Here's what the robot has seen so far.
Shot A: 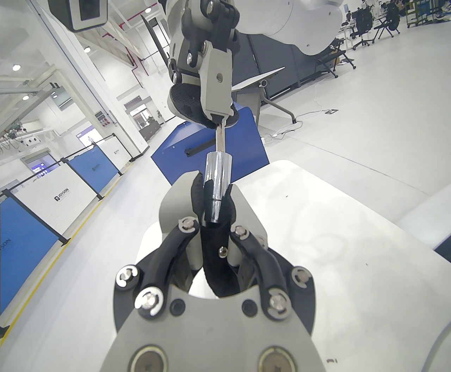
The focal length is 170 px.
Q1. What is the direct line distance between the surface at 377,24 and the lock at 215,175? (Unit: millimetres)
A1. 7237 millimeters.

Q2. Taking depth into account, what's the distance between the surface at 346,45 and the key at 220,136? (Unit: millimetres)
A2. 6414 millimeters.

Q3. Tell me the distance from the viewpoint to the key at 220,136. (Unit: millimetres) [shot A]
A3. 137 millimeters.

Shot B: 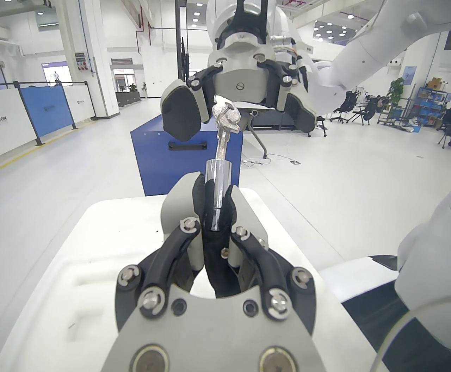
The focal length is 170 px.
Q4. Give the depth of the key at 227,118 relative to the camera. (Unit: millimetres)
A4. 126 millimeters.

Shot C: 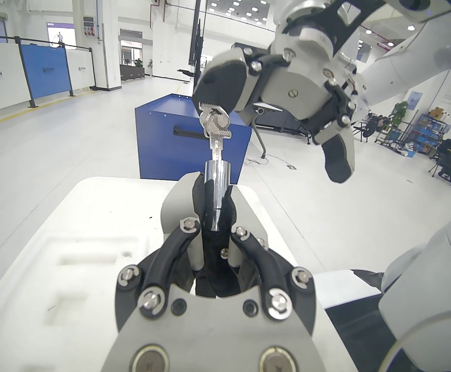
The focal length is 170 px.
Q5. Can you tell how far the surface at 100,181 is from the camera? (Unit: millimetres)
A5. 542 millimeters.

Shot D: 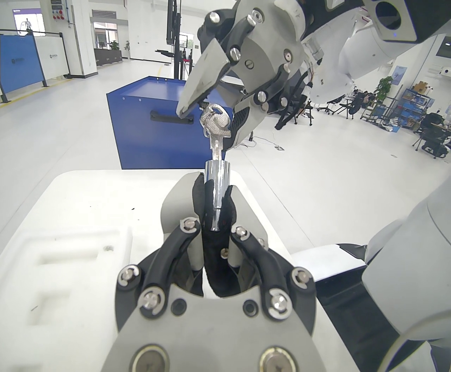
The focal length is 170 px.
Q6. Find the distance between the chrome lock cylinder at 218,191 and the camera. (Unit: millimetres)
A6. 112 millimeters.

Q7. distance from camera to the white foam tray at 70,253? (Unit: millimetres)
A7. 288 millimeters.

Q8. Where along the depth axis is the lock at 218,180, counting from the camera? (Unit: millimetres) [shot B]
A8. 114 millimeters.

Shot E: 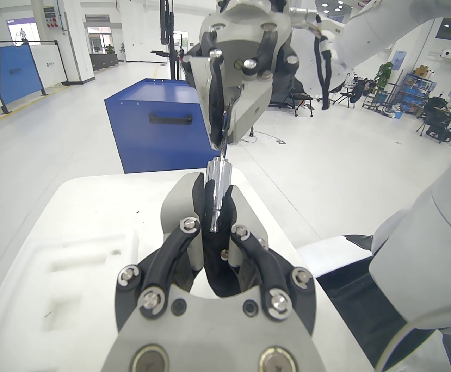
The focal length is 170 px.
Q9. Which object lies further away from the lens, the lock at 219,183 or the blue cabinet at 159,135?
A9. The blue cabinet.

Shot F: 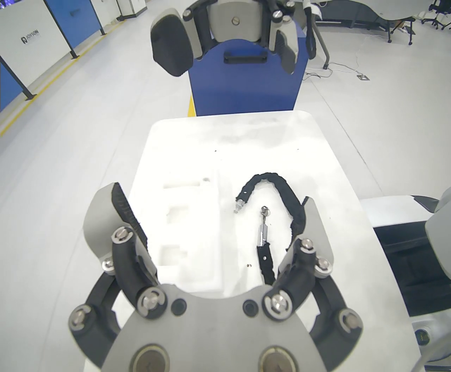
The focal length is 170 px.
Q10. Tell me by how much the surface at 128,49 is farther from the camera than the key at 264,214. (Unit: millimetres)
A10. 2517 millimeters.

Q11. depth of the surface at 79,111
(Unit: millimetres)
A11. 1875 millimeters.

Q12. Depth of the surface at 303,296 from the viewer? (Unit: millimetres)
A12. 64 millimeters.

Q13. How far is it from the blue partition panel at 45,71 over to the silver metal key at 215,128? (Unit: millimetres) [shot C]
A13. 5077 millimeters.

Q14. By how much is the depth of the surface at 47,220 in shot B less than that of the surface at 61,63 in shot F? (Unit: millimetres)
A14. 1470 millimeters.

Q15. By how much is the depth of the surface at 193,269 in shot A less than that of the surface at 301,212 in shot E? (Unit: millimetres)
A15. 1333 millimeters.

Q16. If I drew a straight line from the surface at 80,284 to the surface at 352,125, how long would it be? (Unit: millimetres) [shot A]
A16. 3250 millimeters.

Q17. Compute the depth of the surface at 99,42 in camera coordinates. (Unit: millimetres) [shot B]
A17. 4111 millimeters.

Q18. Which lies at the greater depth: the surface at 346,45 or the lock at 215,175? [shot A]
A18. The surface at 346,45.

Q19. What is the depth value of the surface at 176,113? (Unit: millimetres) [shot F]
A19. 1712 millimeters.

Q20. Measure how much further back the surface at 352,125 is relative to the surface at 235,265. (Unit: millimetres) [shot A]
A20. 1611 millimeters.

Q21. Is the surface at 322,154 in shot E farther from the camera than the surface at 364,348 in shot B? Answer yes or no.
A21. Yes.

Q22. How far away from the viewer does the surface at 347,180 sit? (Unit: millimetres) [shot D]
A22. 2122 millimeters.

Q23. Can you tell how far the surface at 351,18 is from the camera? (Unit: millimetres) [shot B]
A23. 4529 millimeters.

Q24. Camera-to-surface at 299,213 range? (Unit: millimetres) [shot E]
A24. 1410 millimeters.

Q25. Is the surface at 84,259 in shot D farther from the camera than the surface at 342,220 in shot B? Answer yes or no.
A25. No.

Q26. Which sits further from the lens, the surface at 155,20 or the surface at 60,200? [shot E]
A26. The surface at 155,20.

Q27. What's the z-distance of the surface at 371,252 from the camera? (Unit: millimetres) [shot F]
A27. 336 millimeters.

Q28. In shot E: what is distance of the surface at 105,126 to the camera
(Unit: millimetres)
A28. 2413 millimeters.

